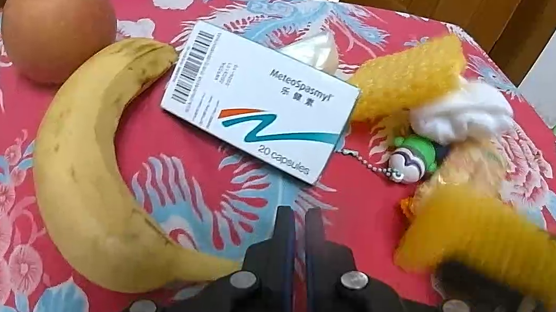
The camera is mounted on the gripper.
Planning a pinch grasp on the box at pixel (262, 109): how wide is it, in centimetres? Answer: 4.9 cm
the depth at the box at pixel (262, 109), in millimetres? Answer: 148 mm
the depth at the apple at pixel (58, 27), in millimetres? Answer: 125 mm
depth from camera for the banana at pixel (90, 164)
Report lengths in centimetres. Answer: 10.0 cm
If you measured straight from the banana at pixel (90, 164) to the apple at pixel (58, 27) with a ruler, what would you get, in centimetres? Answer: 8.5 cm
